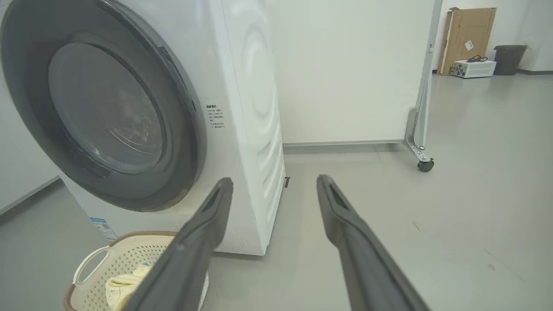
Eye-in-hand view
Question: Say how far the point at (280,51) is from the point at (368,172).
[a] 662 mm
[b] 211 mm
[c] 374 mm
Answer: a

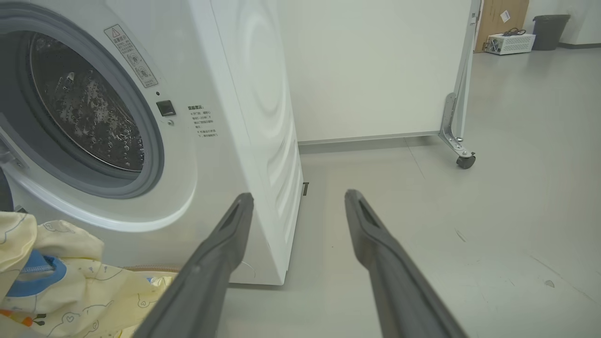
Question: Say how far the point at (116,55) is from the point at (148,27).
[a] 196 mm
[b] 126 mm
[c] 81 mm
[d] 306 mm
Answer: c

